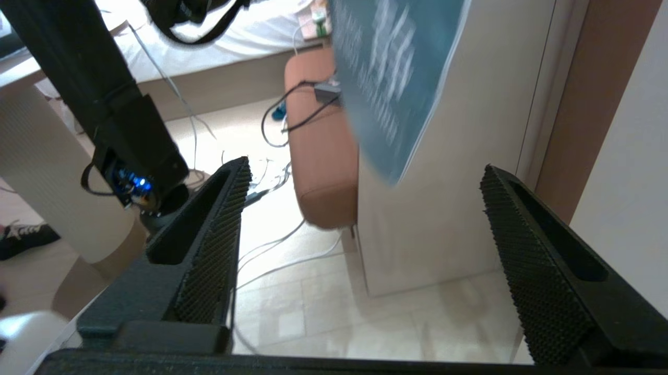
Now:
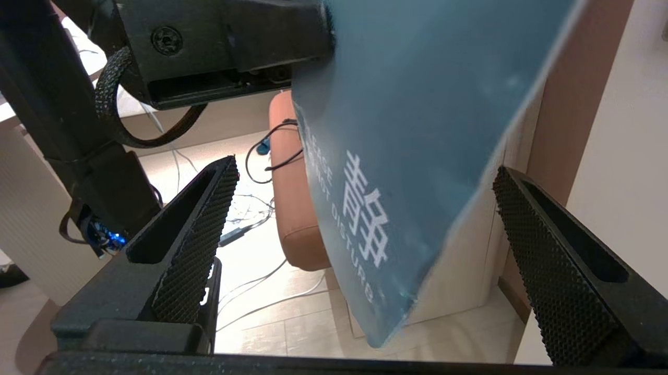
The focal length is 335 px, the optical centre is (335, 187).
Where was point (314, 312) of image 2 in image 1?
[330, 273]
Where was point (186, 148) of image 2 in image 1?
[204, 114]
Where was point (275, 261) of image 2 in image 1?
[292, 225]
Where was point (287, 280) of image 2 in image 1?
[303, 242]
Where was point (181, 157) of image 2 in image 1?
[199, 122]
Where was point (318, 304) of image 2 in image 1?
[334, 266]
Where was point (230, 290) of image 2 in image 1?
[248, 252]
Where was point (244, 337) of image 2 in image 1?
[262, 295]
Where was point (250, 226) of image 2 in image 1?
[267, 190]
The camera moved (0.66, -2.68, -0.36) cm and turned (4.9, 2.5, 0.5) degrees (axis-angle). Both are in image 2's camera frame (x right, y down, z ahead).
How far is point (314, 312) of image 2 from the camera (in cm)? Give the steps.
Same point in image 1: (330, 273)
Lens distortion: small
Corrected for the turn = (330, 273) rotated by (-4.9, -2.5, -0.5) degrees = (316, 305)
Parallax in y = 305 - 312 = -7 px, too small to triangulate
Depth by eye ≈ 102.0 cm
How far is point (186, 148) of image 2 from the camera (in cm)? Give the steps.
Same point in image 1: (204, 114)
Lens distortion: small
Corrected for the turn = (204, 114) rotated by (-4.9, -2.5, -0.5) degrees = (188, 144)
Parallax in y = 144 - 148 = -4 px, too small to triangulate
Depth by eye ≈ 200.5 cm
